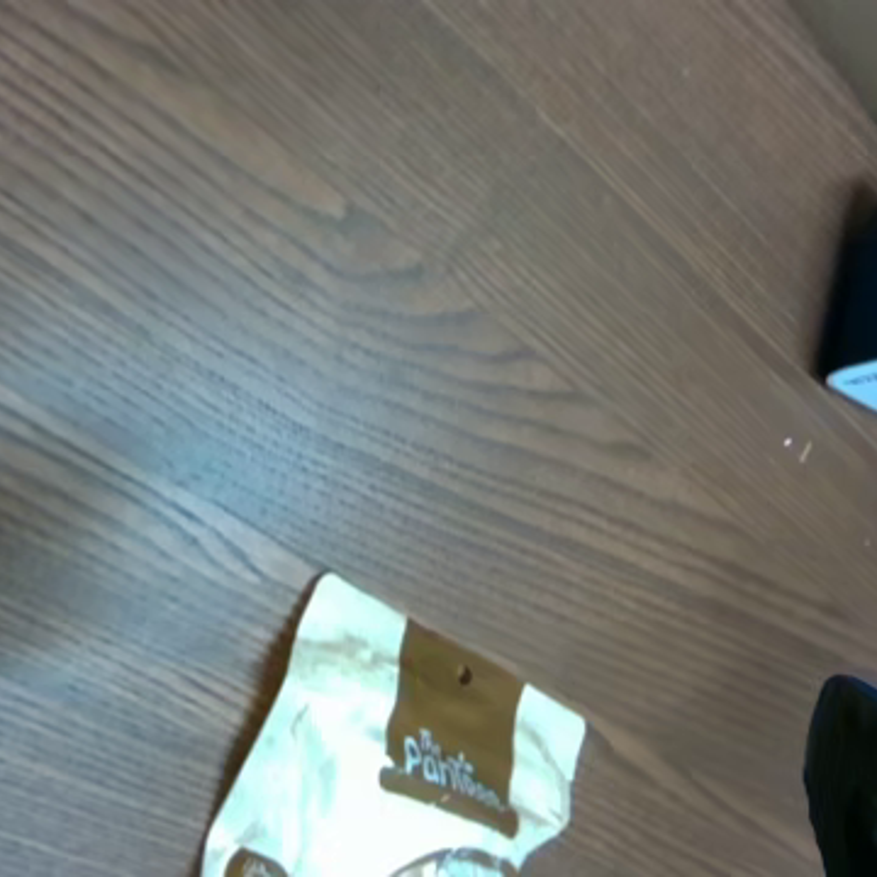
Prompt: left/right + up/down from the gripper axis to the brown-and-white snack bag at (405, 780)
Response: Right by 0.3 in; down by 6.8 in

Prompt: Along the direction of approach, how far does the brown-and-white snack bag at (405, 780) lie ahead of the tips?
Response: Around 5.5 in

